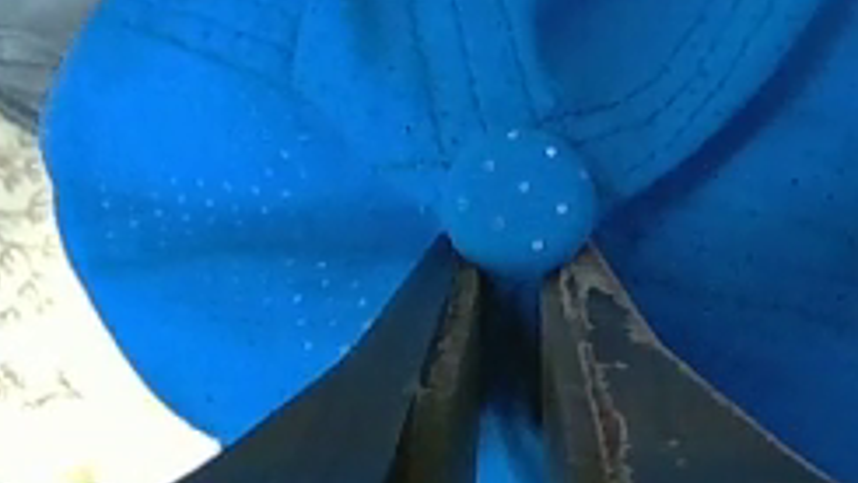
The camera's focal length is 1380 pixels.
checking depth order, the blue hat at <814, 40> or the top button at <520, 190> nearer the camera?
The top button.

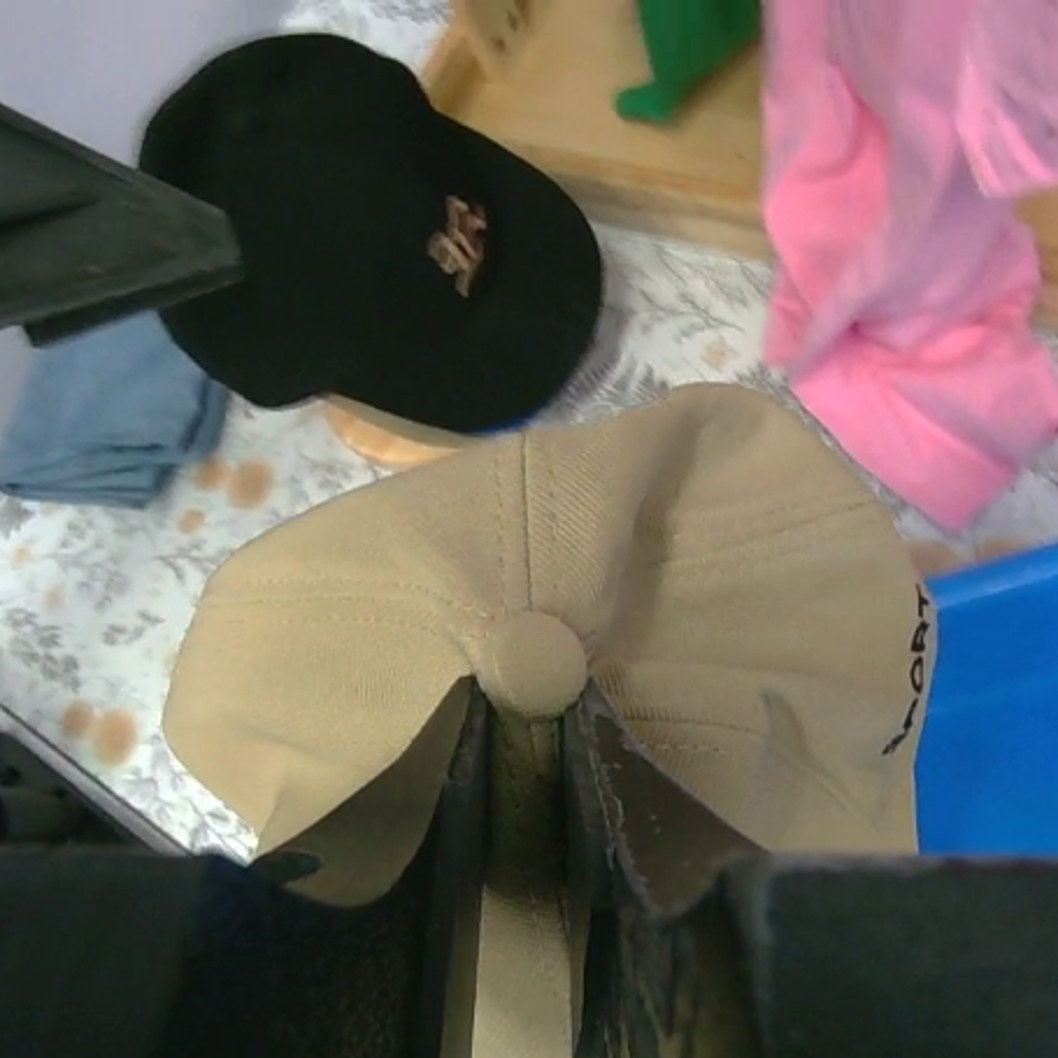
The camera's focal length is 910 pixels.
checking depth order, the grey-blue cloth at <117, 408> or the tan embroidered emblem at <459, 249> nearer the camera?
The tan embroidered emblem.

